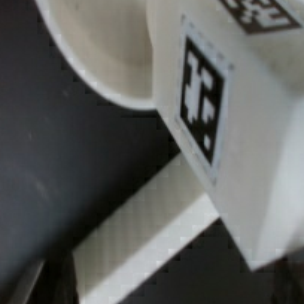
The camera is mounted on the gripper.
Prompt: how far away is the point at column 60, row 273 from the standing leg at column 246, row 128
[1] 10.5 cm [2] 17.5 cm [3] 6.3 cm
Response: 3

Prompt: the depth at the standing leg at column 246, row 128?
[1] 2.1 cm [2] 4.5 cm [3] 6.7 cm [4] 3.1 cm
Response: 3

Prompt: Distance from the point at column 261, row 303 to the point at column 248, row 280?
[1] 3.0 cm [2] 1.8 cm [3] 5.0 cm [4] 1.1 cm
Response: 3

